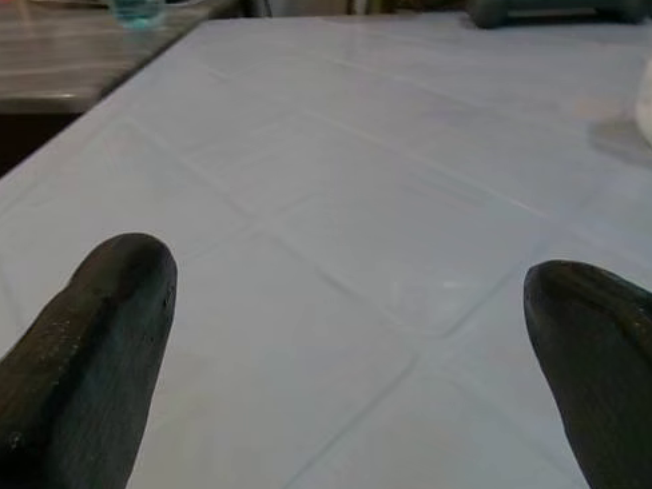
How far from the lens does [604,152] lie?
32.1 cm

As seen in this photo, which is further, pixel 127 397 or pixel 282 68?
pixel 282 68

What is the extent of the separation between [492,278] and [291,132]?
191mm

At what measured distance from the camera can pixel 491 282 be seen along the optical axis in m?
0.223

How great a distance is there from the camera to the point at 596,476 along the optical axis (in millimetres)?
81

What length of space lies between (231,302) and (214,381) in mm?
42

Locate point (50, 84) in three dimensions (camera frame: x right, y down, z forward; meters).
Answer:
(-0.253, -0.147, 0.479)

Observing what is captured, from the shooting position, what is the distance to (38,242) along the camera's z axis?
261 millimetres

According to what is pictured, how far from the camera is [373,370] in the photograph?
0.186 metres

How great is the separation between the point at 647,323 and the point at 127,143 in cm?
35.1

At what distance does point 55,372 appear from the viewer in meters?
0.062

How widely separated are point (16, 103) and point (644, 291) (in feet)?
1.720

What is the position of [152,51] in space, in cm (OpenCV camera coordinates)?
(-18.4, -20.5, 55.7)

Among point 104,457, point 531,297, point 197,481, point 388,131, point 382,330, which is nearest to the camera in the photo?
point 104,457

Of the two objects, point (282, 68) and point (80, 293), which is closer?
point (80, 293)

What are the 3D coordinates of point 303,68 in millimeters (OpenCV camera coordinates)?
(-21, -162, 487)

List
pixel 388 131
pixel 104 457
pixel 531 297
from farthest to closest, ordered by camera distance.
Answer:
pixel 388 131 > pixel 531 297 > pixel 104 457

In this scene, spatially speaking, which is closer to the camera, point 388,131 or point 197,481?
point 197,481

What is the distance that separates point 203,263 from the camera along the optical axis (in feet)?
0.790

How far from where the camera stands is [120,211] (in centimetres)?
28.5

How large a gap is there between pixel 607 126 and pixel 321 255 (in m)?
0.236

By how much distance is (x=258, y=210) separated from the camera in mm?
278

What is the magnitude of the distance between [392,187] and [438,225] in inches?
1.70
